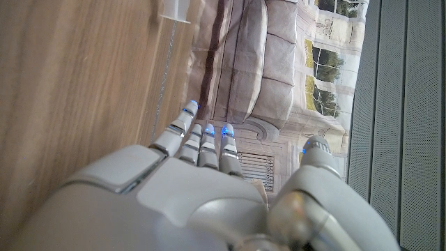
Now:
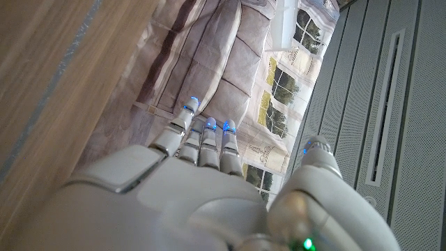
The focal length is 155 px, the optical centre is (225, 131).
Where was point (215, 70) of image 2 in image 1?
[255, 71]
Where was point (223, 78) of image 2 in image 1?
[264, 77]
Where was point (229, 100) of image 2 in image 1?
[274, 95]
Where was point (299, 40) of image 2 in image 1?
[332, 10]
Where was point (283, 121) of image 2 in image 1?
[332, 100]
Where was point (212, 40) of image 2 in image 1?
[246, 46]
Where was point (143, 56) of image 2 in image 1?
[193, 80]
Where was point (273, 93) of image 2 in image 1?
[315, 75]
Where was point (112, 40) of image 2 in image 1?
[175, 76]
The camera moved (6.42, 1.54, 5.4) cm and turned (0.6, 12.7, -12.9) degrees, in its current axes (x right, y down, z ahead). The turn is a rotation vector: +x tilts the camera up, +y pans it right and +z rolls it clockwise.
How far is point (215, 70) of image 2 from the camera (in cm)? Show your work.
In image 1: (255, 71)
Lens distortion: small, but non-square pixels can throw off triangulation
Estimated depth ≈ 58.7 cm
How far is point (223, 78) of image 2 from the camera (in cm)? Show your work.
In image 1: (264, 77)
Lens distortion: small, but non-square pixels can throw off triangulation
Estimated depth ≈ 59.6 cm
